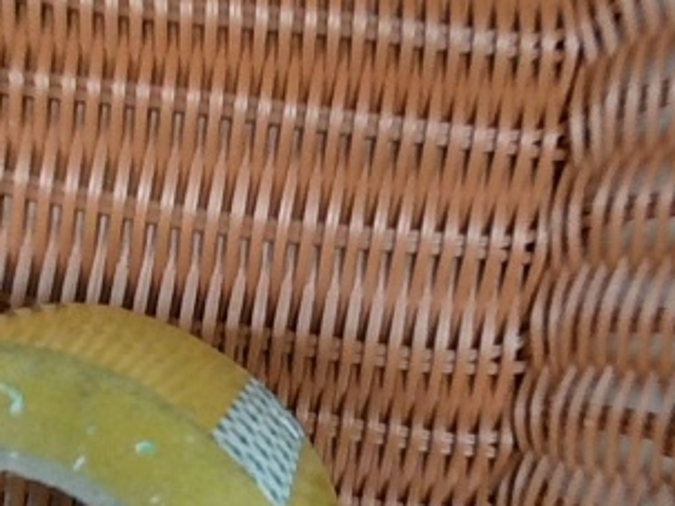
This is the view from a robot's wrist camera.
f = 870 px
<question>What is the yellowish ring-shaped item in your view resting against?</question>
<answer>It is resting against a brown woven wicker surface.</answer>
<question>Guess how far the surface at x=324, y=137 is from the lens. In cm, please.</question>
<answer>The camera sees the surface at x=324, y=137 at a depth of 19.8 centimetres.</answer>
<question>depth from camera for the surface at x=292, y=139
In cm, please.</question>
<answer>Looking through the camera, the surface at x=292, y=139 is about 19.8 centimetres away.</answer>
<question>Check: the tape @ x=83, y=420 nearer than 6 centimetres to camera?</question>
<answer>no</answer>
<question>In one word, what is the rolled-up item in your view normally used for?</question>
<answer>Sticking</answer>
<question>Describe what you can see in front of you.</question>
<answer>A brown woven wicker surface fills most of the view, with its weave changing direction along the right side. Part of a yellowish roll of tape is at the bottom left, with a pale, patterned patch on its outer edge.</answer>
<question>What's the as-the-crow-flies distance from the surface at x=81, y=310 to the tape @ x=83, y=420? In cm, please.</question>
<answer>The segment joining the surface at x=81, y=310 and the tape @ x=83, y=420 has a length of 3.5 centimetres.</answer>
